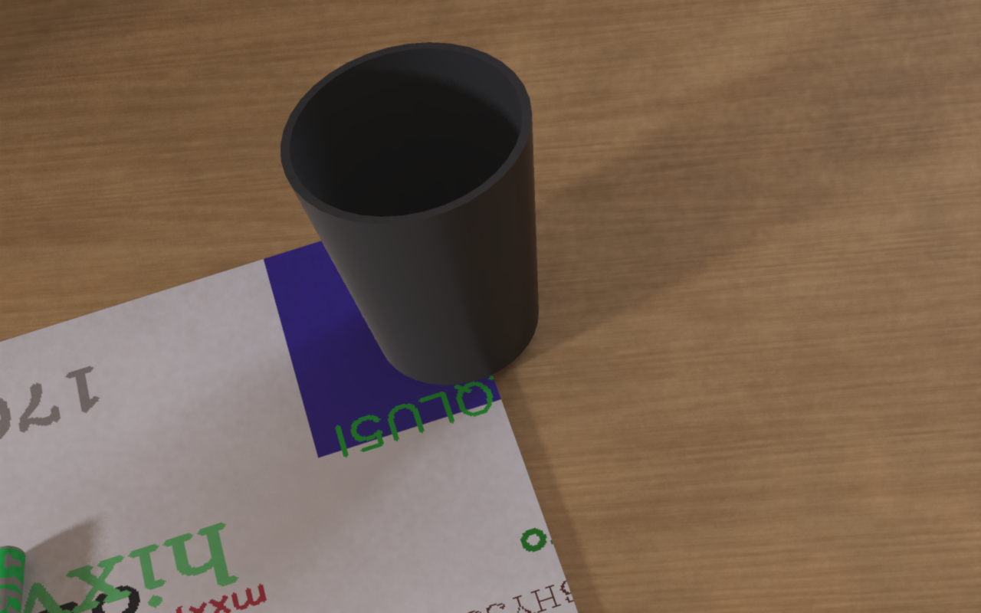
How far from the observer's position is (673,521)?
2.244ft

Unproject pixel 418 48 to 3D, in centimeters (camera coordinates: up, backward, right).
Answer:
(8.3, -70.6, -2.3)

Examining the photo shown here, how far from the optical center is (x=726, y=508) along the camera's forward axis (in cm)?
68.4

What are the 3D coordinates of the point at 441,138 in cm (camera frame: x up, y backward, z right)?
(5.6, -72.9, -1.6)

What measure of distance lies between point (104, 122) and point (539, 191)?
183mm

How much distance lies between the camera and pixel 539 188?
2.591 ft

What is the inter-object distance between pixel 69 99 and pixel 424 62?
0.21 meters

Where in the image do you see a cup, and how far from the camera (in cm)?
(417, 158), 73.5 cm

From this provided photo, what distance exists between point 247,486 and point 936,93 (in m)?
0.28

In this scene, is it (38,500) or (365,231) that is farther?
(38,500)

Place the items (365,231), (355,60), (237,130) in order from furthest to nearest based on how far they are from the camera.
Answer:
(237,130) → (355,60) → (365,231)

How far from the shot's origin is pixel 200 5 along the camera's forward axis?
0.89 metres

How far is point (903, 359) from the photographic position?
711mm

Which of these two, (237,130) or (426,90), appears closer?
(426,90)

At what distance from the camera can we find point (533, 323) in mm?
736

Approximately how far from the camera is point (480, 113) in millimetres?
715

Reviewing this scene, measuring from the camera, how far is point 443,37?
33.58 inches

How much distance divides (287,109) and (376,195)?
118 mm
